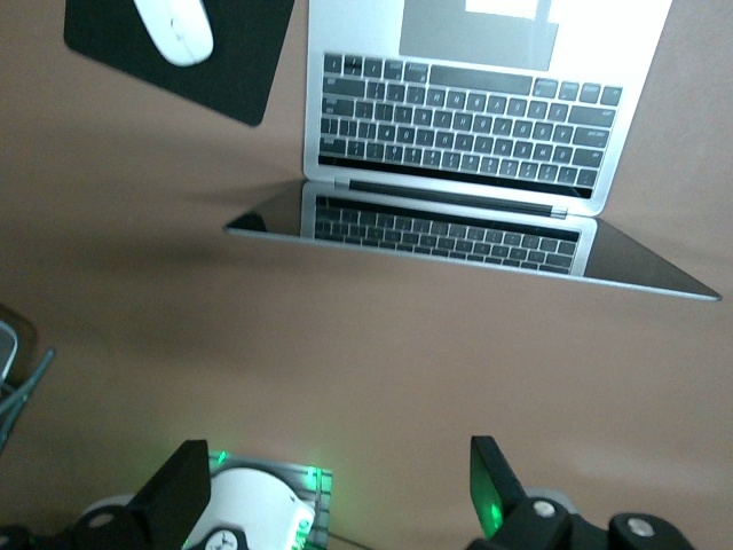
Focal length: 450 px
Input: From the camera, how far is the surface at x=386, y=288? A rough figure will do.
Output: 50 cm
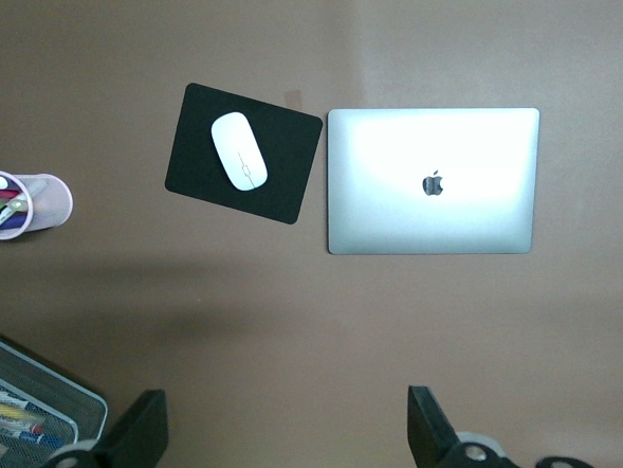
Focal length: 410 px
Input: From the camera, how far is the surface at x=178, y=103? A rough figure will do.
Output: 60 cm
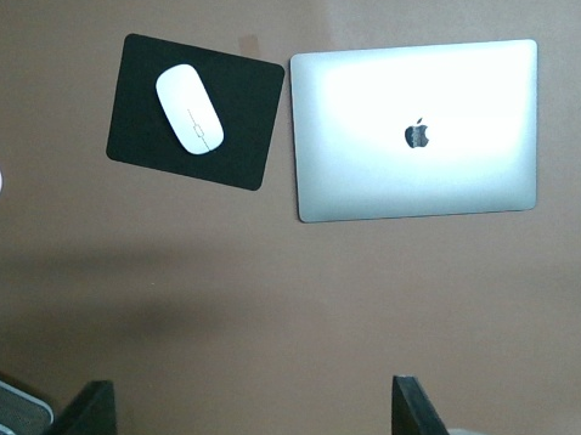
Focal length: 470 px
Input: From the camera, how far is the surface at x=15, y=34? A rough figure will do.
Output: 58 cm
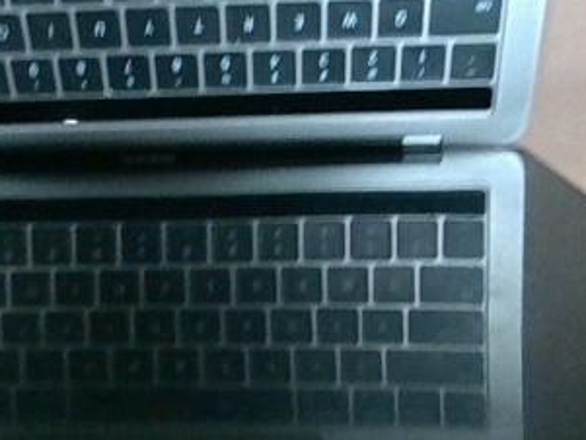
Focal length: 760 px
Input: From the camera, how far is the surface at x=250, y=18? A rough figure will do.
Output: 27 cm
